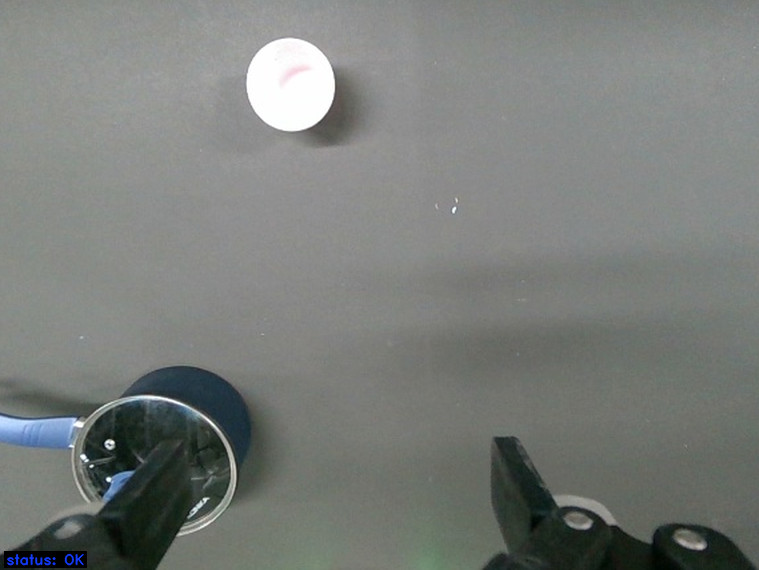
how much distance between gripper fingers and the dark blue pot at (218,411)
43.3cm

